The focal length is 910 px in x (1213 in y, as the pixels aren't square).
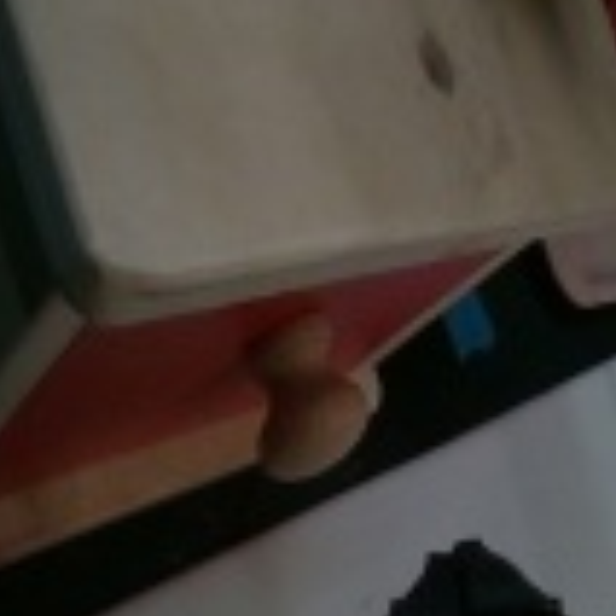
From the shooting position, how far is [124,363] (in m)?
0.148

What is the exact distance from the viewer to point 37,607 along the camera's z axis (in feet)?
0.620

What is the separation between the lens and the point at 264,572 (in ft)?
0.721

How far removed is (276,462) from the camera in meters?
0.171

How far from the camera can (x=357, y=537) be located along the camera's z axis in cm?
24.0

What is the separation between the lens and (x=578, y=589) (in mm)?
292

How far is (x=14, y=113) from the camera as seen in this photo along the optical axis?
105 mm

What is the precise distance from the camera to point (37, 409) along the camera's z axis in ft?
0.488
